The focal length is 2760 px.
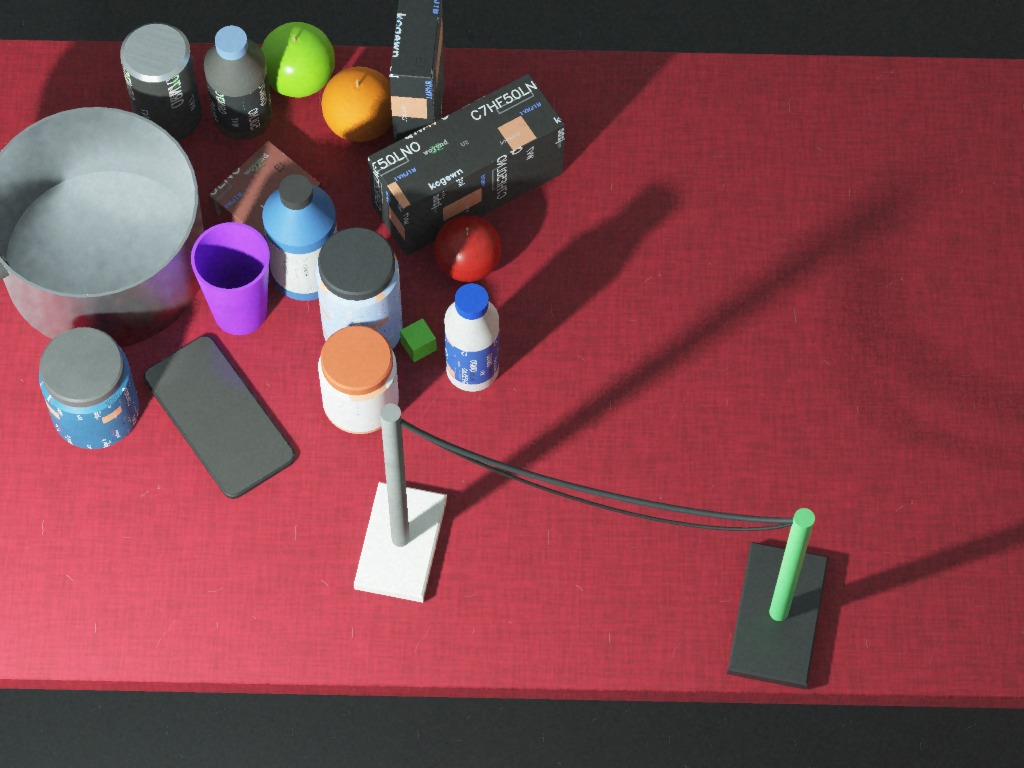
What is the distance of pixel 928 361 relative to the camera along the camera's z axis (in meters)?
2.607

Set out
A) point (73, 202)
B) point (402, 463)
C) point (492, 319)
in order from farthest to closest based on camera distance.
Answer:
1. point (73, 202)
2. point (492, 319)
3. point (402, 463)

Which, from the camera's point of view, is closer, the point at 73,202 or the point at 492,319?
the point at 492,319

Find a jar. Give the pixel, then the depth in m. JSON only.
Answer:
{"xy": [88, 388], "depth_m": 2.474}

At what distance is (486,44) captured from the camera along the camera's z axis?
12.389ft

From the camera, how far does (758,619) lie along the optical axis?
8.136 feet

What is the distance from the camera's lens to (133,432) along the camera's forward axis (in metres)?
2.570

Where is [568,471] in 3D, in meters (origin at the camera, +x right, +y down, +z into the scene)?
(0.052, 0.081, 2.556)

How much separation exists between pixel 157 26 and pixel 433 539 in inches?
21.95

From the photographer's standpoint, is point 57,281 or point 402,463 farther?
point 57,281

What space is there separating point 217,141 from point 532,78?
1.040 feet

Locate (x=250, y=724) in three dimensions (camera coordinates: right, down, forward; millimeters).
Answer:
(-318, 414, 3363)

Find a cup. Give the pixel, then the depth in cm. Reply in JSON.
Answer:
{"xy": [233, 275], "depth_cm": 260.9}

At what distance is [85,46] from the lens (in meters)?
2.748

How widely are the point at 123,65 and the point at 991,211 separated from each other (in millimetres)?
844

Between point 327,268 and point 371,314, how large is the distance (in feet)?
0.200

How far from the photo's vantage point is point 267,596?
2502 millimetres

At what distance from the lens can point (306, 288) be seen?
8.551 feet

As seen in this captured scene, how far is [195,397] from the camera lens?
101.43 inches
